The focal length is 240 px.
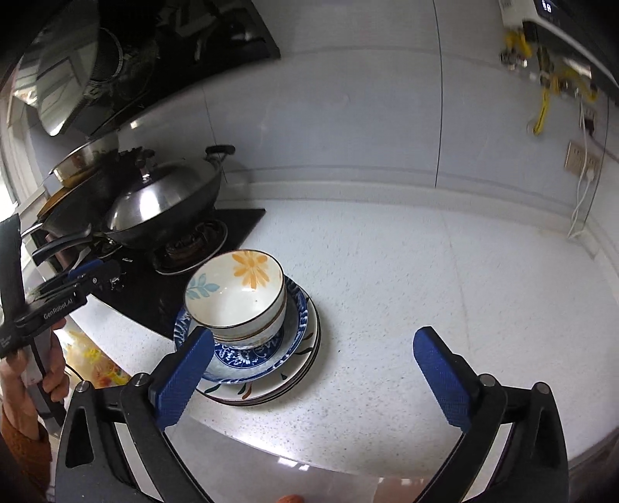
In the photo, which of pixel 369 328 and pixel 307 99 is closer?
pixel 369 328

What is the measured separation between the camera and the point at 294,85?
1.442ft

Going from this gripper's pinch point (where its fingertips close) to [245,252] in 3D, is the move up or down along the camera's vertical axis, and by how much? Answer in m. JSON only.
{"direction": "up", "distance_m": 0.046}

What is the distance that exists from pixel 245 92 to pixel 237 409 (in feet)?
2.136

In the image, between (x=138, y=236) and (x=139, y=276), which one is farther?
(x=139, y=276)

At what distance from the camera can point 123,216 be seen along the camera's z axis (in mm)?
357

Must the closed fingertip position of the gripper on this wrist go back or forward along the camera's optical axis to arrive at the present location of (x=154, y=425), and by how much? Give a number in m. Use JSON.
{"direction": "back", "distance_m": 0.084}

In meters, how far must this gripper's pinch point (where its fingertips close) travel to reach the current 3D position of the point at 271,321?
0.123

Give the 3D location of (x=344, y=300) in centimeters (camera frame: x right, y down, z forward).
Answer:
(5.2, 6.2, 35.8)

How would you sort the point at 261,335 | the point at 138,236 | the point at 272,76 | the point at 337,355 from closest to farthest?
the point at 261,335
the point at 337,355
the point at 138,236
the point at 272,76

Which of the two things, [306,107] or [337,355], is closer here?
[337,355]

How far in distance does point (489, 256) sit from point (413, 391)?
0.328 meters

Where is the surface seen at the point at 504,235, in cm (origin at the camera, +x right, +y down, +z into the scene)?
(45.9, -5.7, 42.4)

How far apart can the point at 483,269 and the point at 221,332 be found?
1.453 feet

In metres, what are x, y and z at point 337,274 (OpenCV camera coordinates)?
(0.045, 0.024, 0.402)

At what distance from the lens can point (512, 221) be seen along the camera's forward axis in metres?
0.461

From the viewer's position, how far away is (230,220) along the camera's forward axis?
0.579 metres

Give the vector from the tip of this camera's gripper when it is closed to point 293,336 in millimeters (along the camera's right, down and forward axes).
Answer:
(-20, 46, 121)

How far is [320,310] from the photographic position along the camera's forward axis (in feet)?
1.141

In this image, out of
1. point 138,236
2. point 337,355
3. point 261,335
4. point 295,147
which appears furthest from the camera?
point 295,147

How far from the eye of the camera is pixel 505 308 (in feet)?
0.963

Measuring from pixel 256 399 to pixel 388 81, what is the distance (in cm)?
59.7

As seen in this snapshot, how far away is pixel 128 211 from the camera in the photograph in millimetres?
355

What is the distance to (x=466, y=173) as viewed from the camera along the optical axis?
45.7 centimetres

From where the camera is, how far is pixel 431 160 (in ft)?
1.545

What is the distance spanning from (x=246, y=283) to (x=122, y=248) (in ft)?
1.911

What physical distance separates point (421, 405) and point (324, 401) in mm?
119
